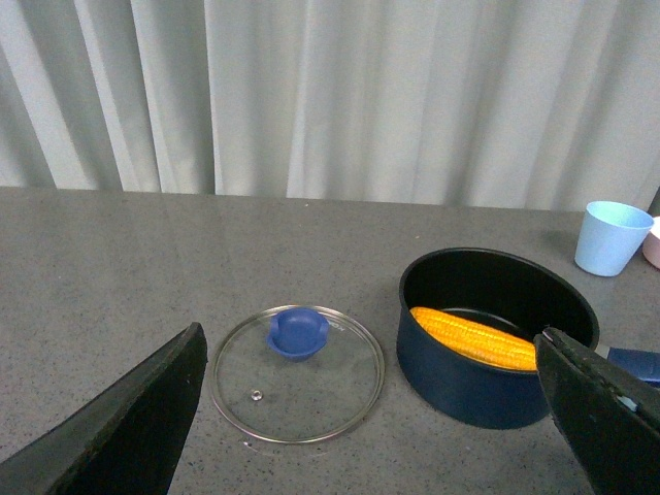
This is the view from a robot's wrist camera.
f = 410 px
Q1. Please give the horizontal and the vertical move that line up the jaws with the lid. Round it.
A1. 4 centimeters to the left, then 23 centimeters down

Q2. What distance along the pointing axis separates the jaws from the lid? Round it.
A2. 21 centimeters

